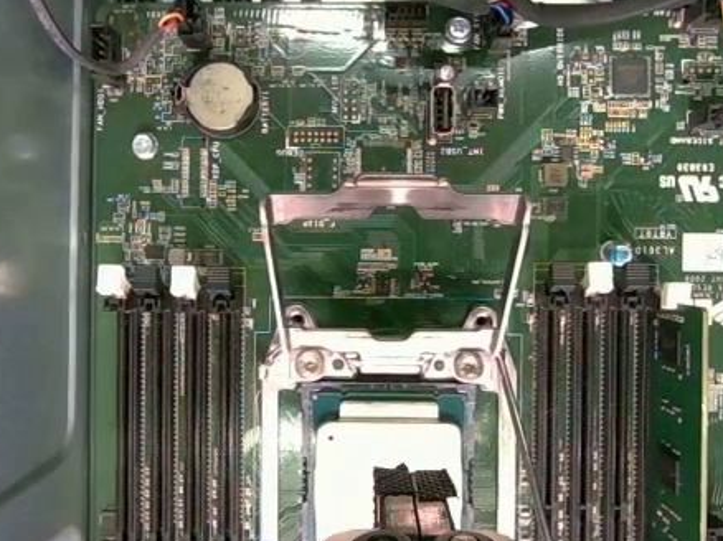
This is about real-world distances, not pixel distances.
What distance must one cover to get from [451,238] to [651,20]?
0.090m

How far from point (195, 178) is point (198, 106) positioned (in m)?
0.022

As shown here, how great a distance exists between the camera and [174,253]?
19.8 centimetres

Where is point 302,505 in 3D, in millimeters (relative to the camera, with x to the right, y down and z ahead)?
(-17, 70, 198)

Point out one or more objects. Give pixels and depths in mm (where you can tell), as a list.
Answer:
- green motherboard (619, 152): 193 mm
- cpu cover (396, 205)

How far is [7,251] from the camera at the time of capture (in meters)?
0.160

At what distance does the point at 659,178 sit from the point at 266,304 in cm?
12.4

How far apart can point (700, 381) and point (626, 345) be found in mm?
30

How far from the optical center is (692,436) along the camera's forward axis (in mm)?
166

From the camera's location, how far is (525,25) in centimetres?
19.3

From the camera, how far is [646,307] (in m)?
0.187

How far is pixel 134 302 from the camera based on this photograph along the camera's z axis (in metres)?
0.190

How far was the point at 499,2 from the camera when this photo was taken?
0.173m

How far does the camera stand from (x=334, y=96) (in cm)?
19.5

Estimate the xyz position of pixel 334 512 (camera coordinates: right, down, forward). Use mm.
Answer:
(-8, 70, 191)
